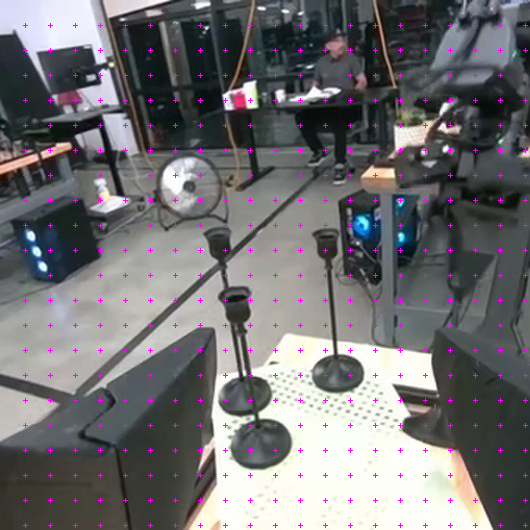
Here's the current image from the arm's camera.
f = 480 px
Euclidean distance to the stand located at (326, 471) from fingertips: 447mm
